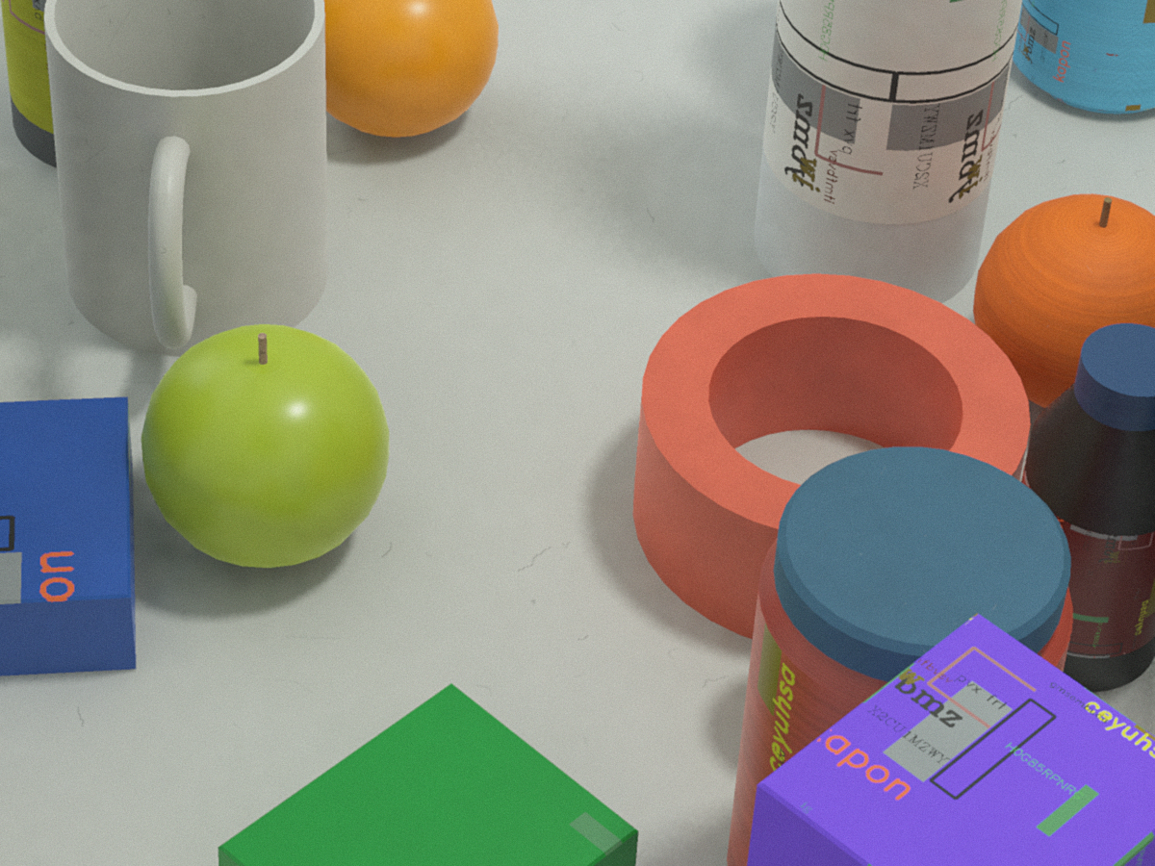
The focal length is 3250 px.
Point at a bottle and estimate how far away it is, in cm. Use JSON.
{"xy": [1104, 502], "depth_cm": 90.0}
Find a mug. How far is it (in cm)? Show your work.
Position in the image: (190, 167)
Edges: (58, 179), (326, 175)
Span in the image = sqrt((326 - 58)**2 + (179 - 175)**2) = 268 px
True span ~ 8.4 cm
Distance = focal length * true span / span in the image = 3250 * 8.4 / 268 = 101.9 cm
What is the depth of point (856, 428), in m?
1.025
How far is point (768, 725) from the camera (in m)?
0.826
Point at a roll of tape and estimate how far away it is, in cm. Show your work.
Position in the image: (795, 381)
Edges: (635, 524), (973, 324)
Span in the image = sqrt((973 - 635)**2 + (524 - 324)**2) = 393 px
True span ~ 12.1 cm
Distance = focal length * true span / span in the image = 3250 * 12.1 / 393 = 100.1 cm
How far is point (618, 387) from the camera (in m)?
1.039
